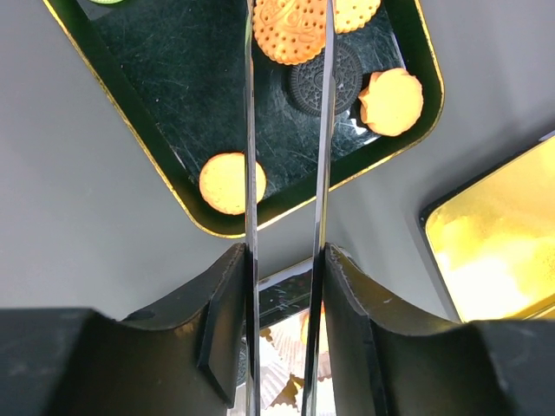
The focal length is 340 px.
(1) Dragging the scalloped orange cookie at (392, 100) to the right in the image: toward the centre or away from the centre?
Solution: away from the centre
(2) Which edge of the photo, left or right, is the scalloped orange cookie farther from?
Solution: left
